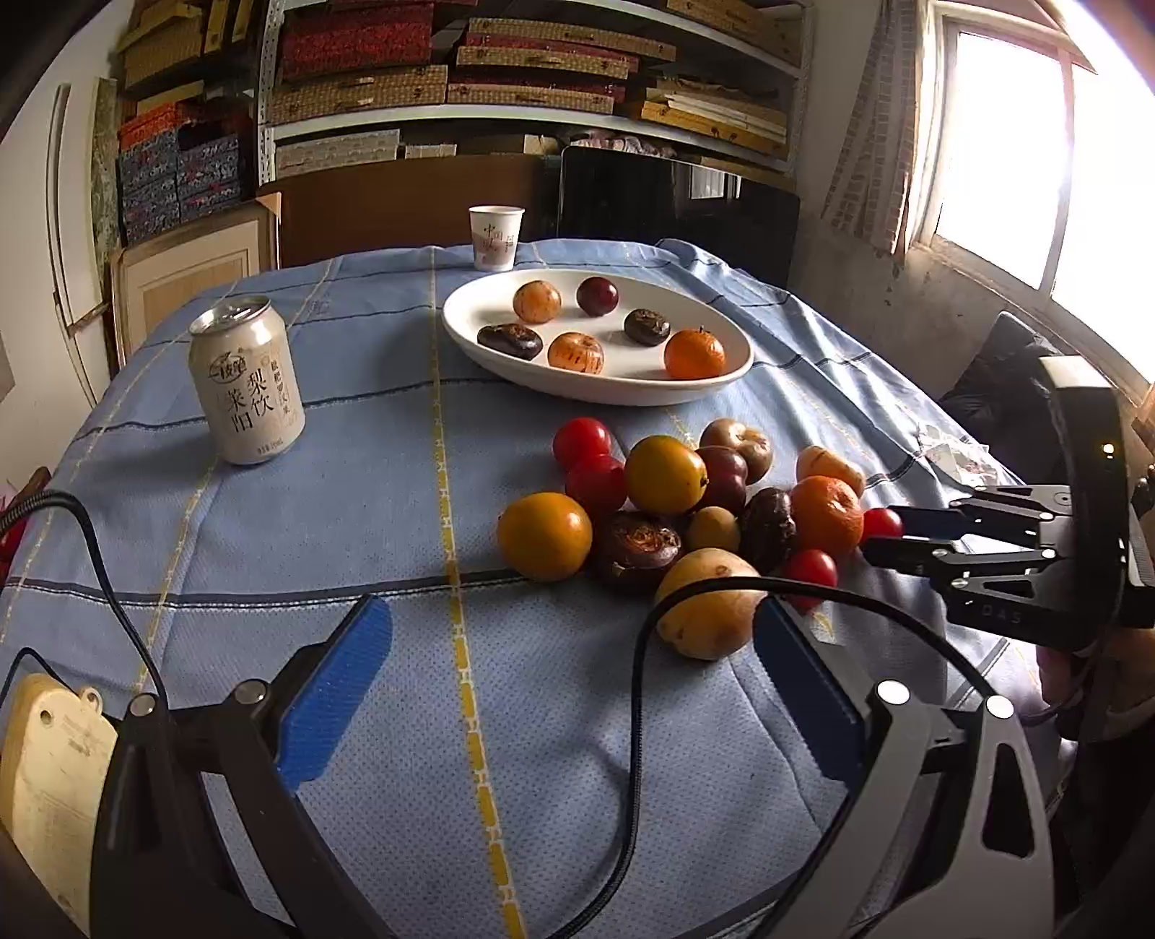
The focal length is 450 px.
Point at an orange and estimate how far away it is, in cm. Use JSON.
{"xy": [824, 506], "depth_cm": 19.2}
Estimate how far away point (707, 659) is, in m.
0.154
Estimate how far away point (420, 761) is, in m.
0.121
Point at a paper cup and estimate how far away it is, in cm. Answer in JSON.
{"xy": [495, 226], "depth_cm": 49.1}
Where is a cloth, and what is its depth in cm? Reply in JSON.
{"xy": [467, 797], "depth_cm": 11.3}
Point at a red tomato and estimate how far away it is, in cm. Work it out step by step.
Pixel: (583, 438)
Endpoints: (553, 451), (607, 430)
Apparent span = √((607 - 553)² + (451 - 430)²) = 58 px
True span ≈ 3.1 cm
Distance from the camera = focal length · true span / apparent span = 450 · 3.1 / 58 = 24.1 cm
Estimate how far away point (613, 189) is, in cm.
115.6
